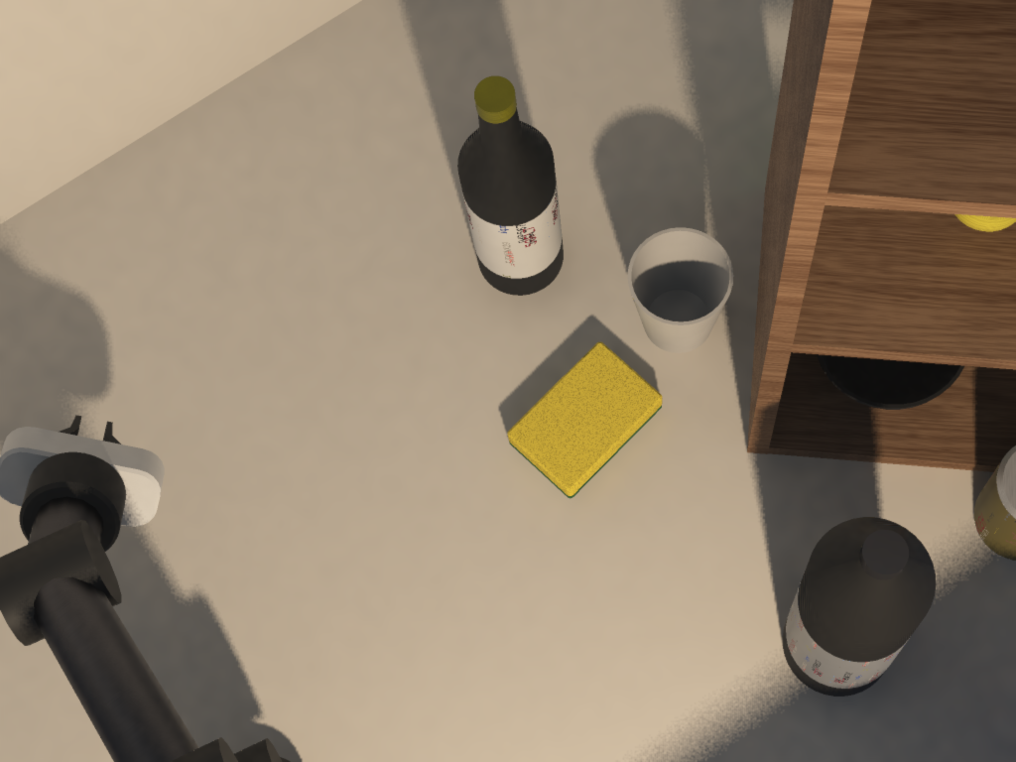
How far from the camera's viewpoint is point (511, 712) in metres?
1.476

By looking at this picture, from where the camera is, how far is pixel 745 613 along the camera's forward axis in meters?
1.489

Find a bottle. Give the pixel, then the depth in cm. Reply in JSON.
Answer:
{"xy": [857, 605], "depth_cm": 122.2}

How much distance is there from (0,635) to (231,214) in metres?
0.418

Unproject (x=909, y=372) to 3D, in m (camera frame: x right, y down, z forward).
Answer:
(0.335, -0.007, 1.523)

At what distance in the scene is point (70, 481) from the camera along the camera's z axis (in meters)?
1.352

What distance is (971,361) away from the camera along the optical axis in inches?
50.09

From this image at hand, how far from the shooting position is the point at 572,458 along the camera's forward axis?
1514 mm

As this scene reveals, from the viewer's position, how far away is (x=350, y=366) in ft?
5.192

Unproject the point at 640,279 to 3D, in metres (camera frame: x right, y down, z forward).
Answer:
(0.111, -0.085, 1.521)

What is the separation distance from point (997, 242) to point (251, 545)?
0.658 metres

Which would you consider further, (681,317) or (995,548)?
(681,317)

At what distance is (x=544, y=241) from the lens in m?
1.505

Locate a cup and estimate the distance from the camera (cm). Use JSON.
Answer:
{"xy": [680, 287], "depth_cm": 157.6}

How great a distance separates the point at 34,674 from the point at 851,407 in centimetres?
71.6

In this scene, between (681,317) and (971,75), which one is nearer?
(971,75)

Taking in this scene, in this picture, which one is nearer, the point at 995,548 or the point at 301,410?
the point at 995,548

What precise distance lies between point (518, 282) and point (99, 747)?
0.520 m

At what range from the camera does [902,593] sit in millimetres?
1214
